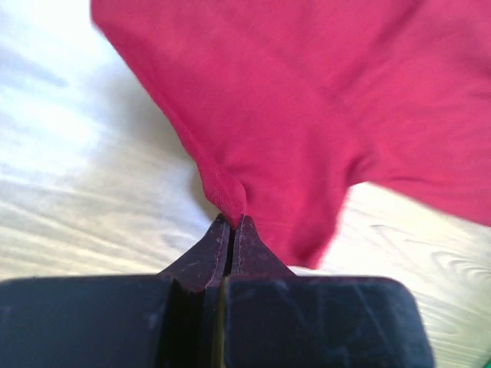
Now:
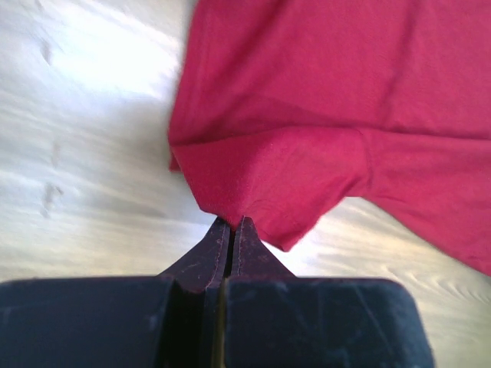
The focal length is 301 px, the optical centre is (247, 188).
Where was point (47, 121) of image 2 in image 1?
out of view
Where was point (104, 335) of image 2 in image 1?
on the gripper
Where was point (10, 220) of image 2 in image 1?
out of view
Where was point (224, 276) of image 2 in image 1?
on the gripper
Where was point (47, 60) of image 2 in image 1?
out of view
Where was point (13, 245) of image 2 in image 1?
out of view
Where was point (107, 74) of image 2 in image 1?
out of view
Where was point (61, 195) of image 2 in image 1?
out of view
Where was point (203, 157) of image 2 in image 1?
moved
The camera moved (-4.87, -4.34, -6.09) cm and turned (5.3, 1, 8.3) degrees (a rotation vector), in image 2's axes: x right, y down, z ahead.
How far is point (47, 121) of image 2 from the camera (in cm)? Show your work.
Same point in image 1: out of view, so can't triangulate
Depth ≈ 18.6 cm
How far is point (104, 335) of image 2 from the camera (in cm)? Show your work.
Same point in image 1: it moves with the camera, so can't triangulate
Depth ≈ 3.0 cm
